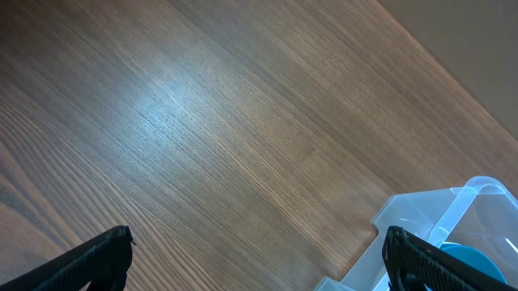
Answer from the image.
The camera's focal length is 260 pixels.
Relative to the gripper, the container at (439,218) is on the right.
The fingertips would come level with the container at (439,218) after a forward move of 0.14 metres.
